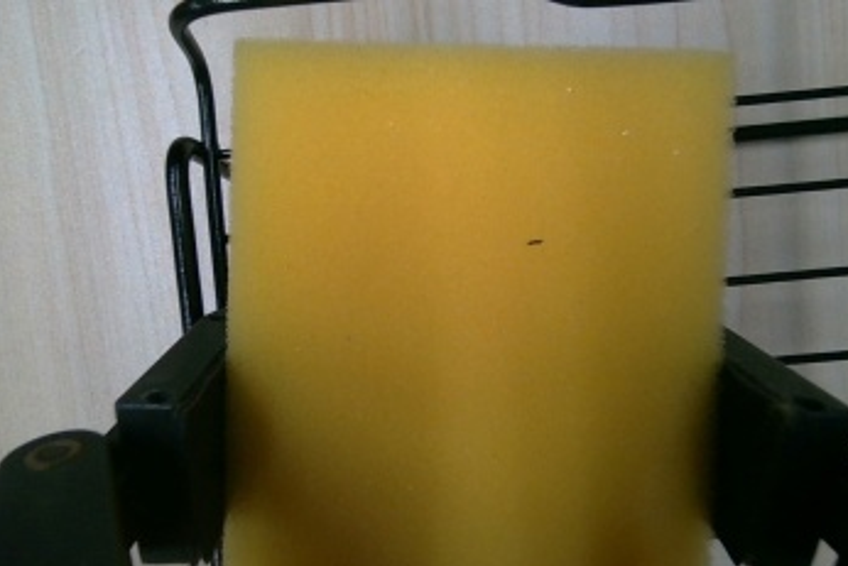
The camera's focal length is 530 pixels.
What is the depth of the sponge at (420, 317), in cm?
7.0
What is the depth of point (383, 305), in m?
0.066
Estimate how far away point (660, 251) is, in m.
0.066
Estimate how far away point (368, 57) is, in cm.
6.3
